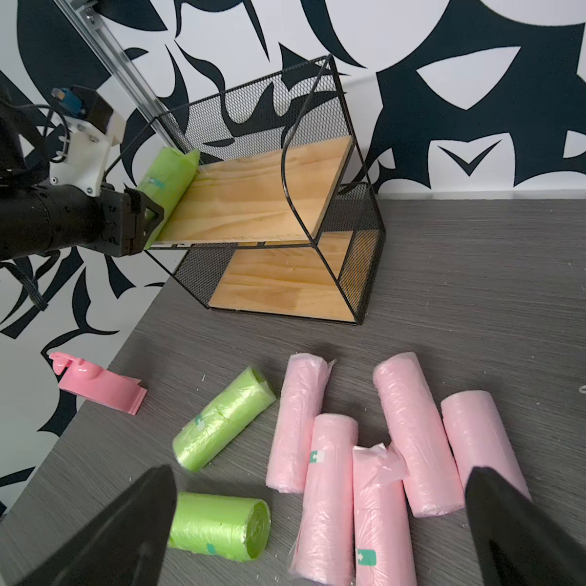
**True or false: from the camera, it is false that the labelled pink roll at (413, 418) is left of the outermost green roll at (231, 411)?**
true

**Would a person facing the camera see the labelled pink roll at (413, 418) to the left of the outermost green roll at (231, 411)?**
yes

